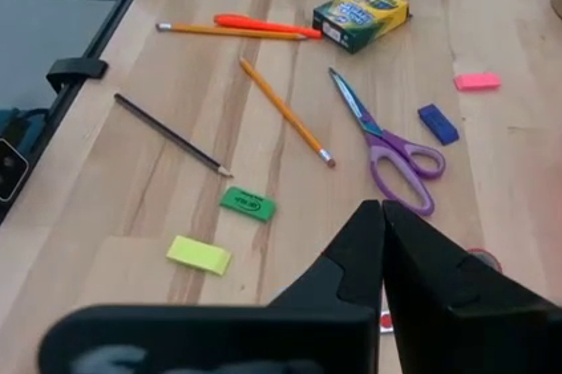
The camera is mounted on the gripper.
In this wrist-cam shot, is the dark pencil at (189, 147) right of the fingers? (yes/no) no
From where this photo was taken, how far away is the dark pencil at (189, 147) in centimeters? 41.8 cm
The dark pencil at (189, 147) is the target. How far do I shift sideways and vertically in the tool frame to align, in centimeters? left 15.4 cm, down 9.5 cm
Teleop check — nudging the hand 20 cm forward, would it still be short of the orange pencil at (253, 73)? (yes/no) yes
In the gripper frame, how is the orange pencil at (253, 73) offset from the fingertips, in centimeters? left 10.5 cm, down 4.1 cm, forward 38.6 cm
